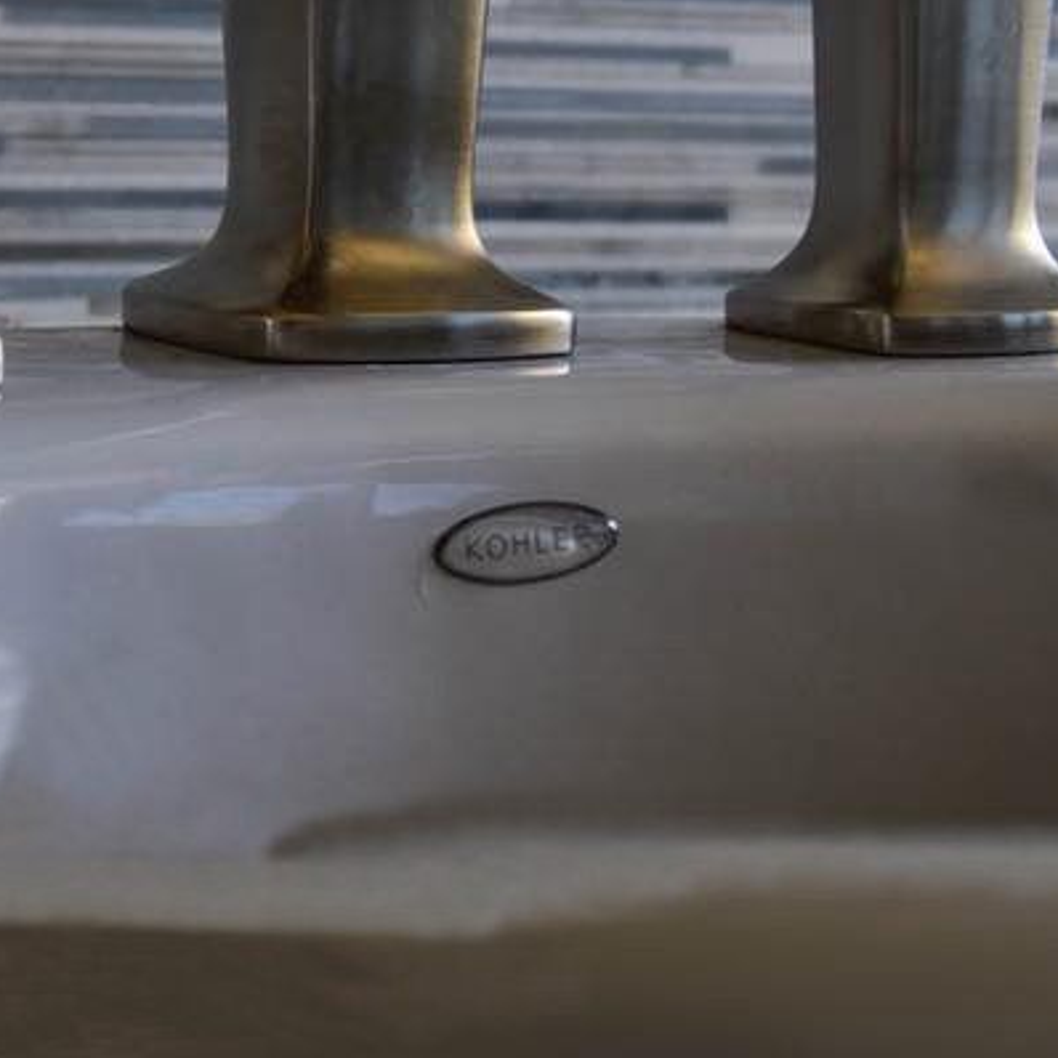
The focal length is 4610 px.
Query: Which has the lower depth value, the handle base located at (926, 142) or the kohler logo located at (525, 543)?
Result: kohler logo
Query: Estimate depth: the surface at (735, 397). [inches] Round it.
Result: 22
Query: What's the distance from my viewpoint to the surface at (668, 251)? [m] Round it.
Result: 0.75
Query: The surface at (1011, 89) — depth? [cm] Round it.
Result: 64
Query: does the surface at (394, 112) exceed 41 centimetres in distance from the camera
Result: Yes
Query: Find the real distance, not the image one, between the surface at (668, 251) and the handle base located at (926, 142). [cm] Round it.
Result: 12
